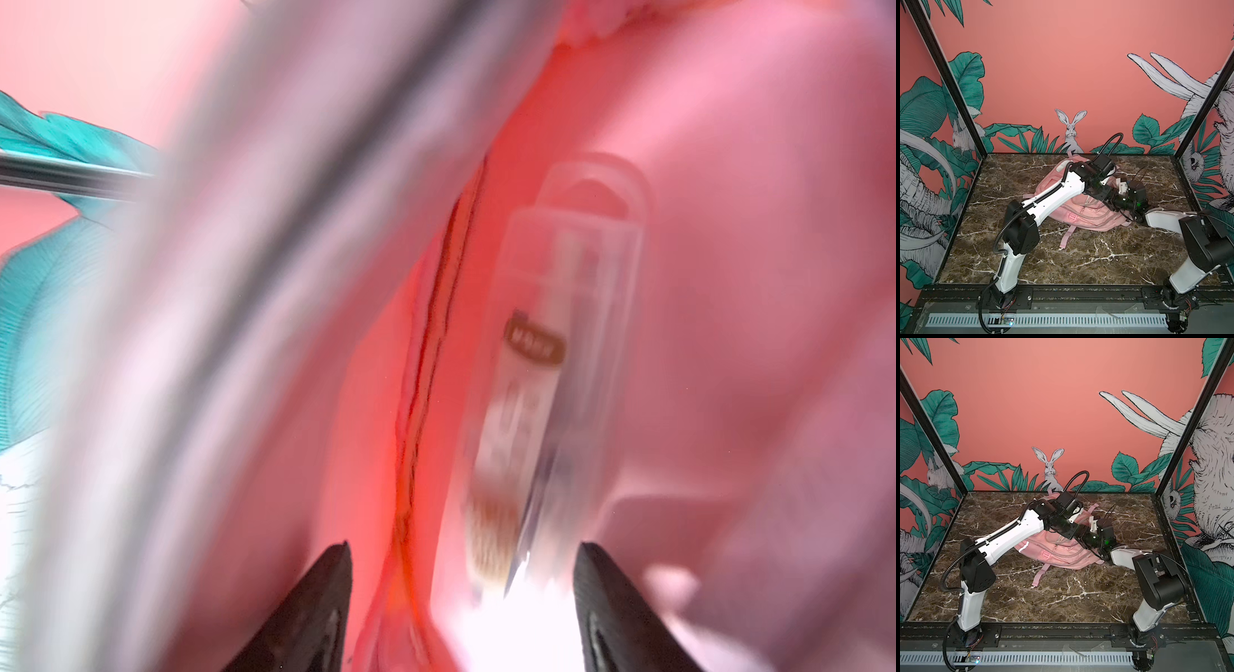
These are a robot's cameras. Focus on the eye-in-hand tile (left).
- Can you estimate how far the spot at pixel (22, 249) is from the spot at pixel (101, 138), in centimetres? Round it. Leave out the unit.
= 20
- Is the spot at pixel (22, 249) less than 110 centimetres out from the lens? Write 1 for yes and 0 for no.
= 1
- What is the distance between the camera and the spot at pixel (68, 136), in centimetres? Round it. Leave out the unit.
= 55
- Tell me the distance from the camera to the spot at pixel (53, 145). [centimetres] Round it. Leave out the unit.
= 56
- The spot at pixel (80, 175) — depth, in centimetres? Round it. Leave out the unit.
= 60
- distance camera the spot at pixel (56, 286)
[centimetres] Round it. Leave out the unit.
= 58
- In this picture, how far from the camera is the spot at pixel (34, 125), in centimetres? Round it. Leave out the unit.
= 52
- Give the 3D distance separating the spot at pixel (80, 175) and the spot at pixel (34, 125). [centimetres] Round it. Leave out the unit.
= 8
